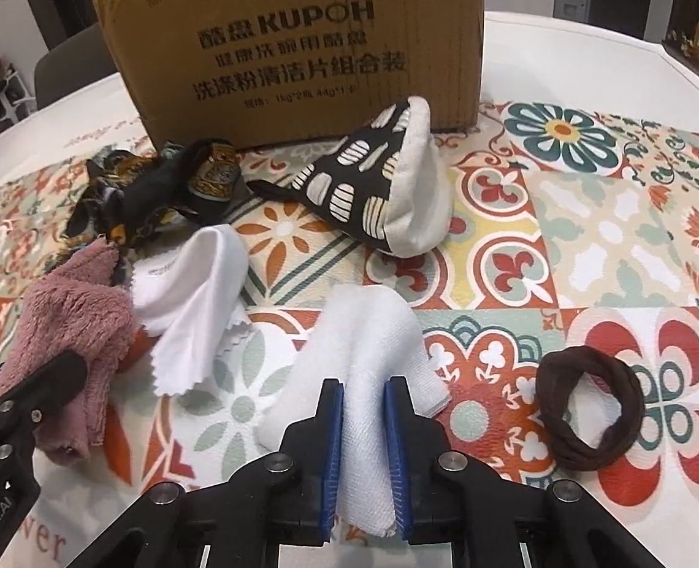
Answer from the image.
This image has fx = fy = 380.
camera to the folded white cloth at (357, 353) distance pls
About 133 mm
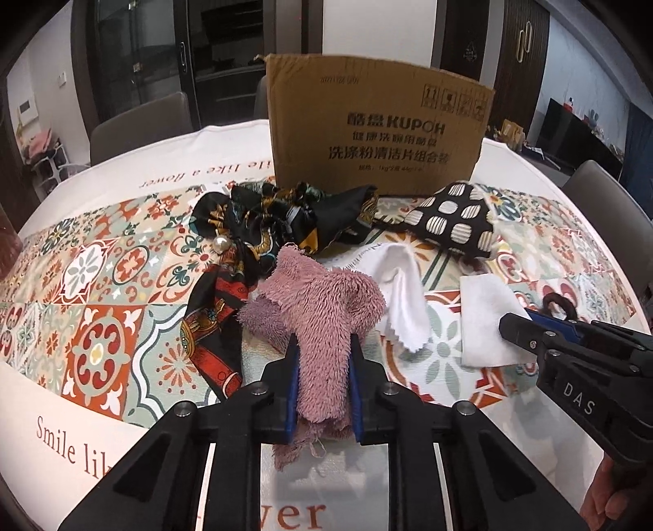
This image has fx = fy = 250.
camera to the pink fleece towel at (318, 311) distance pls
About 107 mm
